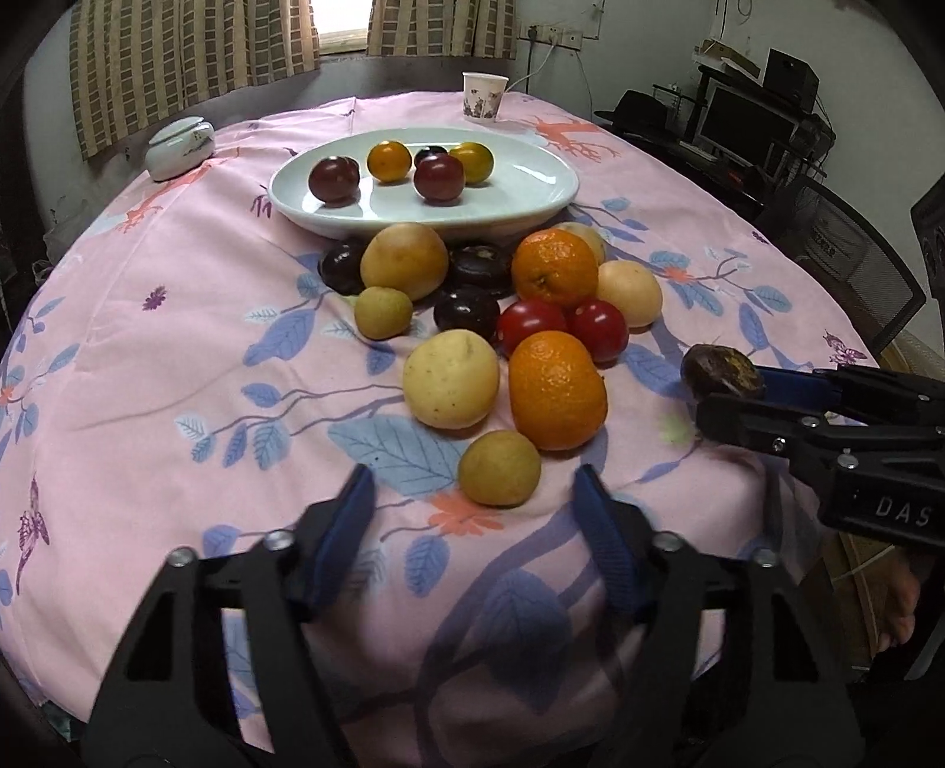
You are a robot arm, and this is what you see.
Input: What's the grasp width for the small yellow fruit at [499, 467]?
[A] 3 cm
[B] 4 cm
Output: [A] 3 cm
